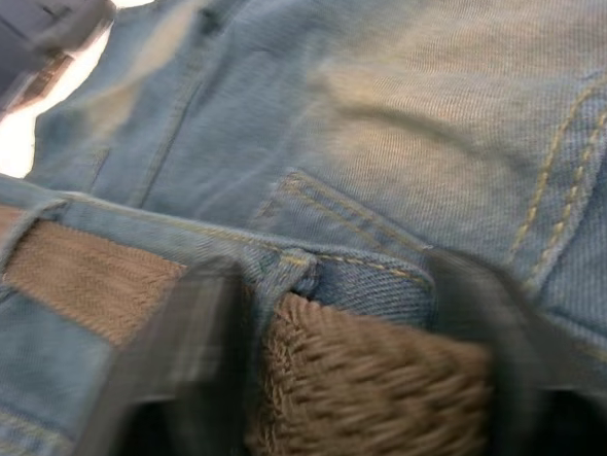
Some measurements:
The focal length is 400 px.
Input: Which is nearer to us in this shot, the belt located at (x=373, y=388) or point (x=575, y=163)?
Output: the belt located at (x=373, y=388)
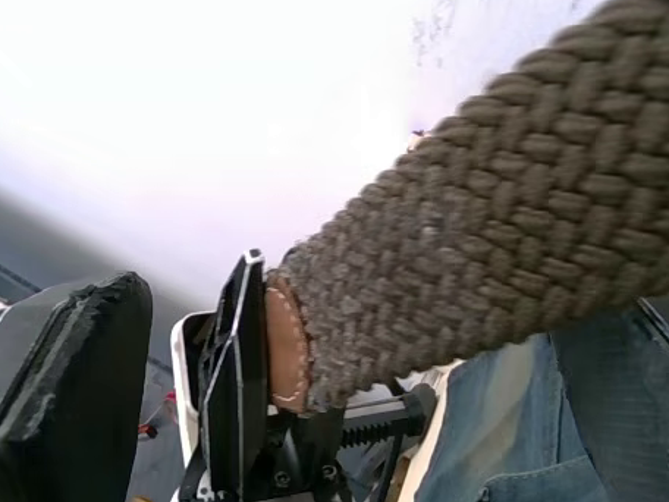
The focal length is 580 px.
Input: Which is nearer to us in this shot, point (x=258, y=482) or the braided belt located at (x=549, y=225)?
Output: the braided belt located at (x=549, y=225)
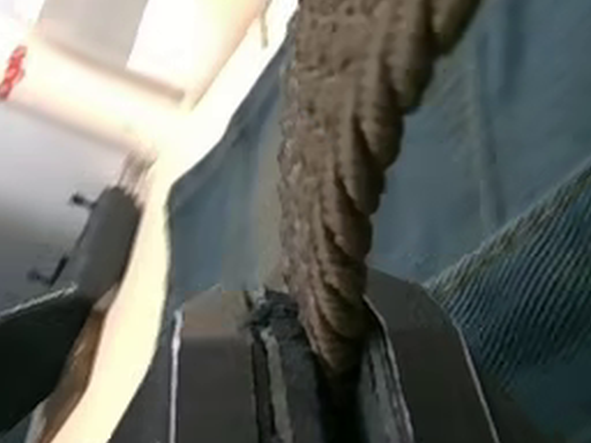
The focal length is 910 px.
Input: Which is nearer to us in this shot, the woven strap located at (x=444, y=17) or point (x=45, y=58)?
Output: the woven strap located at (x=444, y=17)
